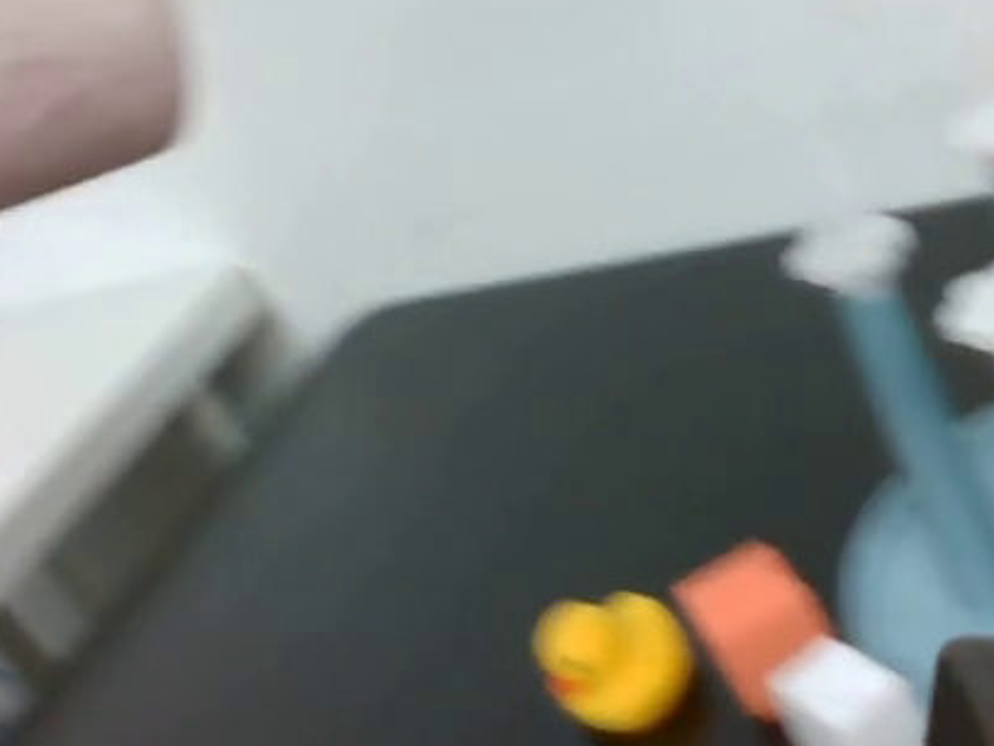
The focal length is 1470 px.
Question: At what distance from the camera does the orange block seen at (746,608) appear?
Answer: 46.9 cm.

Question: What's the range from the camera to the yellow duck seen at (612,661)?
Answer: 49.4 cm.

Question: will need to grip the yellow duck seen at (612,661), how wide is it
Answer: 5.1 cm.

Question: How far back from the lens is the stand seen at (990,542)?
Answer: 45.5 cm.

